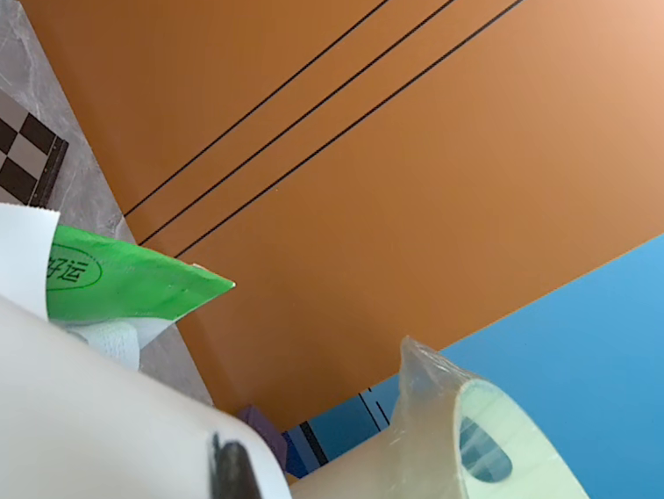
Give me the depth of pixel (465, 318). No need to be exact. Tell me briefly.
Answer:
I'd estimate 58 centimeters.
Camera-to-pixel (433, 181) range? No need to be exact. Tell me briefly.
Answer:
Pixel (433, 181) sits about 56 centimeters away.
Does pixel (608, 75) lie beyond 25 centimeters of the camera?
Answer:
yep
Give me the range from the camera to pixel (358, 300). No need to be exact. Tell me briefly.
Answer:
That's 60 centimeters.
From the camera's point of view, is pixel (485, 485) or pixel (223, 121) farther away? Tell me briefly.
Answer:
Pixel (223, 121) is deeper.
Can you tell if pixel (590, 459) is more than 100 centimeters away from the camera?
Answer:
nope
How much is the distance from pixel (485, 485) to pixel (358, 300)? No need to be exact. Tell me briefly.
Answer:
Roughly 19 centimeters.
